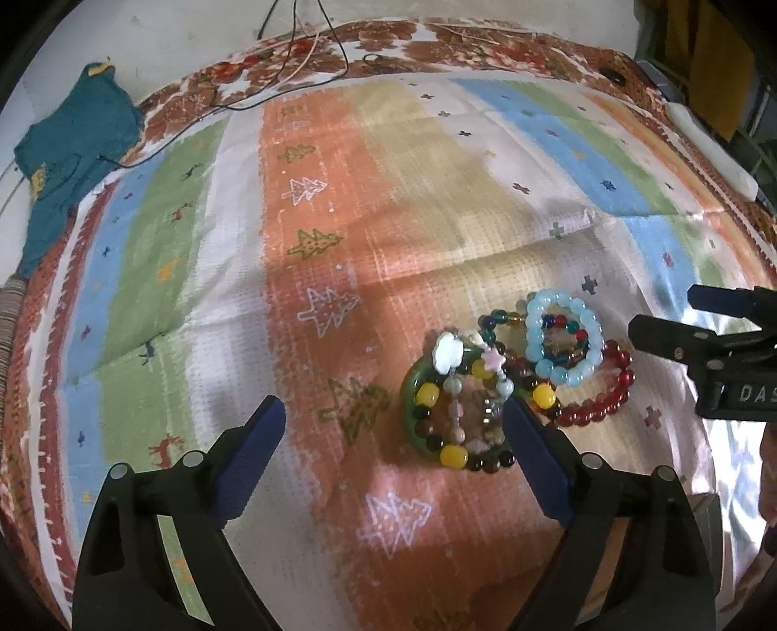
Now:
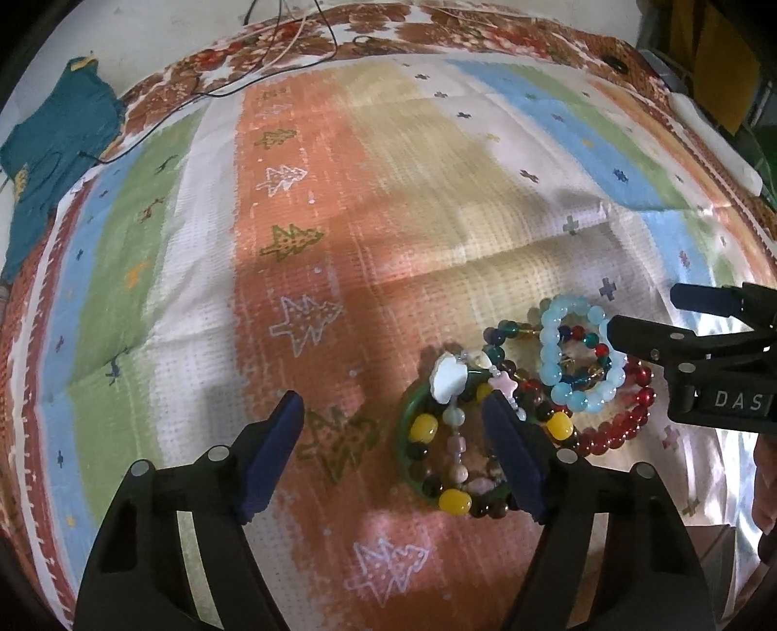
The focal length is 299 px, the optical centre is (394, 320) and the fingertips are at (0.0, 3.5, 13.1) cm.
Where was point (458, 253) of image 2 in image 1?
[457, 254]
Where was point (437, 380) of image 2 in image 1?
[438, 353]
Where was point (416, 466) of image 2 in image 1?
[420, 424]
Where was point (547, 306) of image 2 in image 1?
[532, 298]
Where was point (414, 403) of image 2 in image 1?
[419, 373]
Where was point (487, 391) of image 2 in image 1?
[480, 364]
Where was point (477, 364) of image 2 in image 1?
[471, 341]
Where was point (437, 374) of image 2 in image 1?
[438, 349]
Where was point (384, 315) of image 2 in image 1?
[394, 304]
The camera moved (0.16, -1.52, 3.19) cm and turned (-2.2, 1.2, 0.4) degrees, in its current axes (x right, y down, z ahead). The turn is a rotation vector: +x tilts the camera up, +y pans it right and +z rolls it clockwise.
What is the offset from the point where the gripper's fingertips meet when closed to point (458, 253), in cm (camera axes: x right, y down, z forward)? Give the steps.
In image 1: (457, 254)
Lens distortion: small
With the camera's turn undone = (457, 254) rotated by (2.2, -1.2, -0.4) degrees = (451, 242)
Disparity in y = 242 − 253 = -11 px
Pixels from centre = 242 − 320 = -78 px
Depth = (focal length × move down − pixels from centre × move ahead) / disparity = (299 × (-1.52) − (-78) × 3.19) / (-11) = (-454.48 − (-248.82)) / (-11) = -205.66 / (-11) = 18.7 cm
Right of the camera ≈ 4.2 cm
Down from the camera ≈ -4.3 cm
Offset = (right, down, depth) − fingertips = (4.2, -4.3, 18.7) − (0.0, 3.5, 13.1) = (4.2, -7.8, 5.6) cm
Between the fingers? no
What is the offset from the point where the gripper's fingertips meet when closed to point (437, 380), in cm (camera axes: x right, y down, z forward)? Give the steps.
In image 1: (438, 353)
Lens distortion: small
With the camera's turn undone = (438, 353) rotated by (2.2, -1.2, -0.4) degrees = (432, 341)
Disparity in y = 341 − 380 = -39 px
Pixels from centre = 341 − 320 = 21 px
Depth = (focal length × move down − pixels from centre × move ahead) / disparity = (299 × (-1.52) − 21 × 3.19) / (-39) = (-454.48 − 66.99) / (-39) = -521.47 / (-39) = 13.4 cm
Right of the camera = (x − centre x) × depth / focal length = (437 − 394) × 13.4 / 299 = 1.9 cm
Down from the camera = (y − centre y) × depth / focal length = (380 − 320) × 13.4 / 299 = 2.7 cm
Offset = (right, down, depth) − fingertips = (1.9, 2.7, 13.4) − (0.0, 3.5, 13.1) = (1.9, -0.8, 0.3) cm
Between the fingers? maybe
